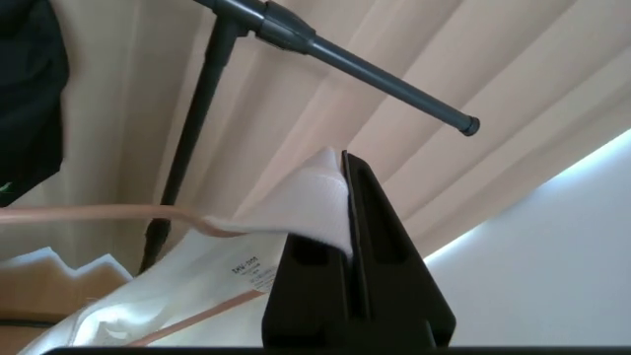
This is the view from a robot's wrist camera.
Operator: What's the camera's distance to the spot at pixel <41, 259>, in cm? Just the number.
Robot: 107.8
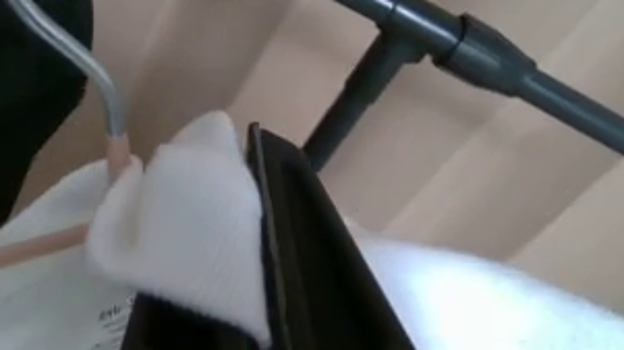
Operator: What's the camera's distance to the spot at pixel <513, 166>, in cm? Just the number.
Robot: 78.4
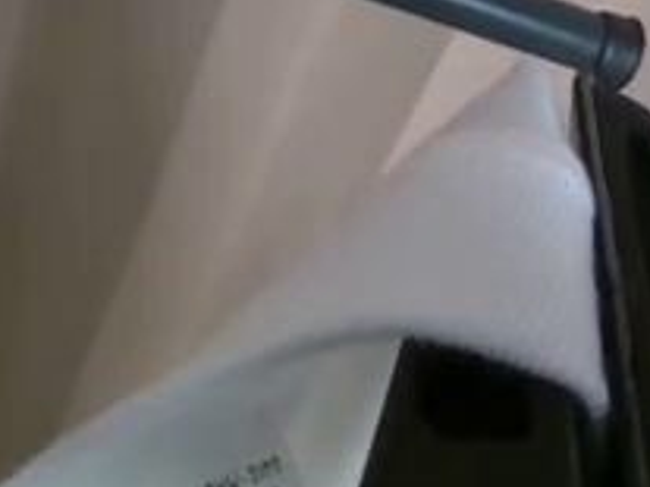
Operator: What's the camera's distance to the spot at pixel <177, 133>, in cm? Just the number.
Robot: 74.0
